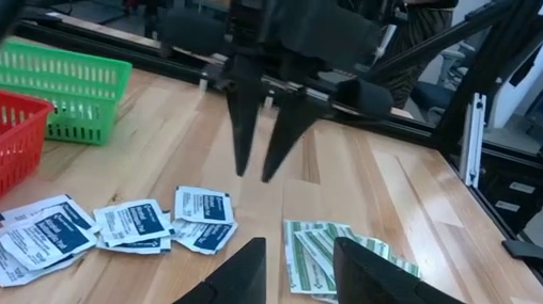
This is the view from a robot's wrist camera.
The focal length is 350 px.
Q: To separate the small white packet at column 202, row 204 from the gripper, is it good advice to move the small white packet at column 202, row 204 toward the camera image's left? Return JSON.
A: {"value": "yes"}
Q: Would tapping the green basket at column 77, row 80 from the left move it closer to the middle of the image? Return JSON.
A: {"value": "yes"}
